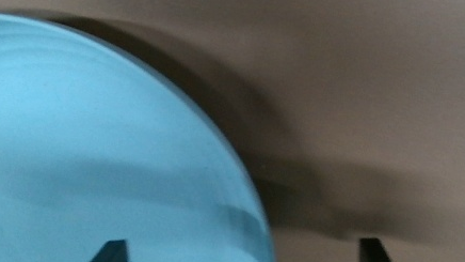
To be level with the light blue plate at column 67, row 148, the gripper must still advance 2.6 centimetres.
The TCP, moving up or down in the tool frame to center on the light blue plate, needs to go 3.3 centimetres up.
The side-to-side move that centers the gripper on the light blue plate is 8.1 centimetres left.
